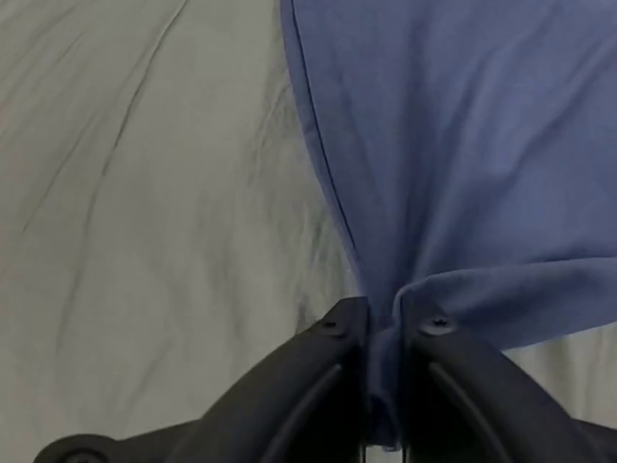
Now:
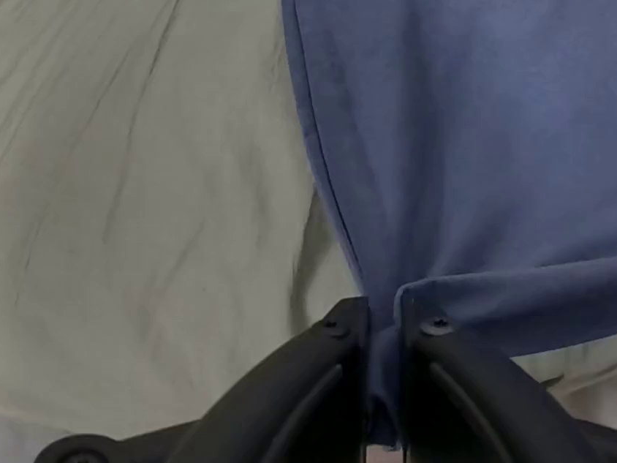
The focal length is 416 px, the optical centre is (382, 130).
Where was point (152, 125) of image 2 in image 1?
[115, 205]
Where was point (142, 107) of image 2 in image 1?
[105, 182]
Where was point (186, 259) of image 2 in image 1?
[150, 372]
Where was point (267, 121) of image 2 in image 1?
[247, 214]
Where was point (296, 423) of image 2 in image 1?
on the gripper
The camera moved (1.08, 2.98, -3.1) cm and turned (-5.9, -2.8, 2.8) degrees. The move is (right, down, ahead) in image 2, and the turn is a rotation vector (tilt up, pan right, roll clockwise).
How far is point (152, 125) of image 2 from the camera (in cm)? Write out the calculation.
In image 1: (115, 205)
Lens distortion: too large to triangulate
Depth by eye ≈ 23.2 cm
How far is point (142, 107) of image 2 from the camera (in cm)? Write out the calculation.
In image 1: (105, 182)
Lens distortion: too large to triangulate
Depth by eye ≈ 23.8 cm
